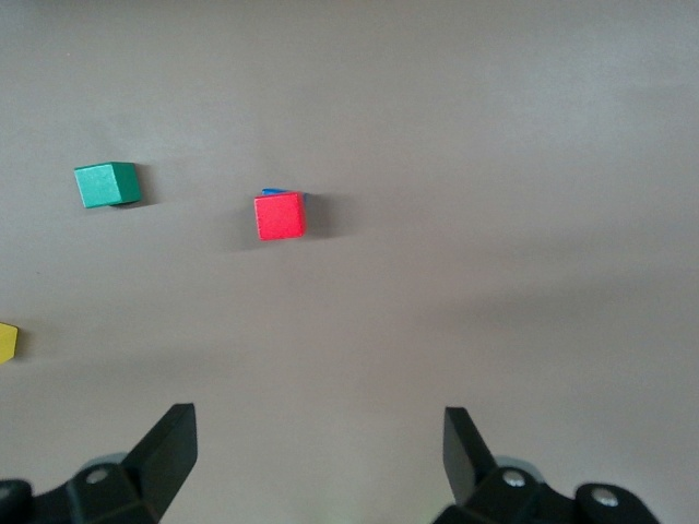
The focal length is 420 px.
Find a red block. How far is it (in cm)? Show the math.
Pixel: (280, 214)
Edges: (255, 215), (304, 211)
Size in pixels = √((304 − 255)² + (215 − 211)²) = 49 px
Real size ≈ 5.5 cm
Distance from the camera = focal length × real size / size in pixels = 420 × 5.5 / 49 = 47.1 cm
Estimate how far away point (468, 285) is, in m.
0.588
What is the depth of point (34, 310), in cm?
59.8
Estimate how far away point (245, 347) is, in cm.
60.8
